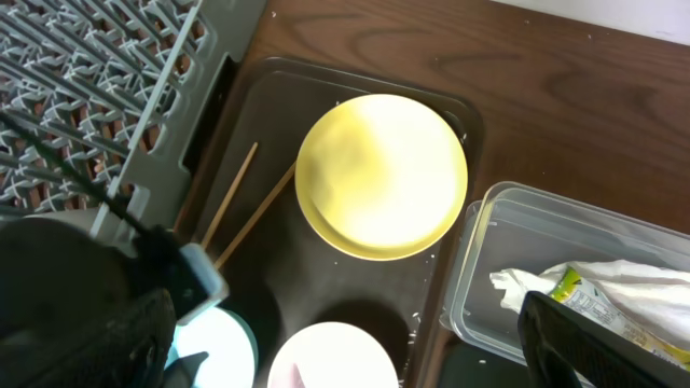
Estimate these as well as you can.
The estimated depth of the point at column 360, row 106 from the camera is 0.404 m.
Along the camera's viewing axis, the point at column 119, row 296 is 0.161 m out.
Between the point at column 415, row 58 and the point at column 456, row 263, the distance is 0.249 m.
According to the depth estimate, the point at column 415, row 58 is 0.430 m from the camera.
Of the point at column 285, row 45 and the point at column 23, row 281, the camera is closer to the point at column 23, row 281.
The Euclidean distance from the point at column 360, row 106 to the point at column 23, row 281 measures 0.336 m.
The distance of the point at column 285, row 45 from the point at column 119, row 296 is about 0.376 m.
